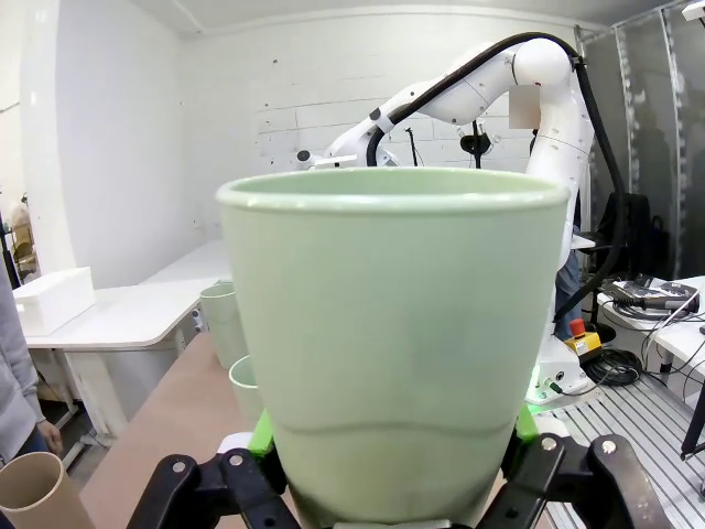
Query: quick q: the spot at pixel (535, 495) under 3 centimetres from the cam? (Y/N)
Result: N
